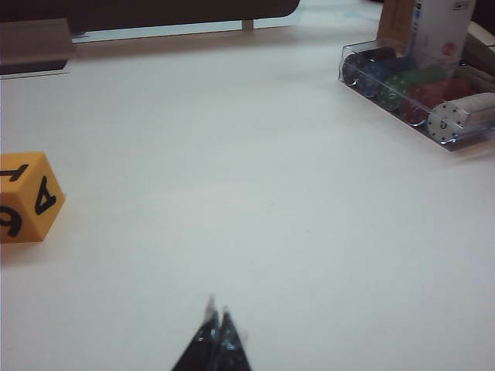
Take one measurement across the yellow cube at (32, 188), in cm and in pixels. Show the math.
Real size ≈ 6.9 cm
Endpoints: (32, 152), (32, 241)
Size in pixels = 241 - 152 = 89 px
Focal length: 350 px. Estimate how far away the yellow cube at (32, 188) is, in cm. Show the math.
Depth = focal length × real size / size in pixels = 350 × 6.9 / 89 = 27.1 cm
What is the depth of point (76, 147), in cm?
38.0
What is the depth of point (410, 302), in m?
0.225
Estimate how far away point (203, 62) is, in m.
0.571
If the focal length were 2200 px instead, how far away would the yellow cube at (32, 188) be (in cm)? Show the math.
Depth = focal length × real size / size in pixels = 2200 × 6.9 / 89 = 170.6 cm
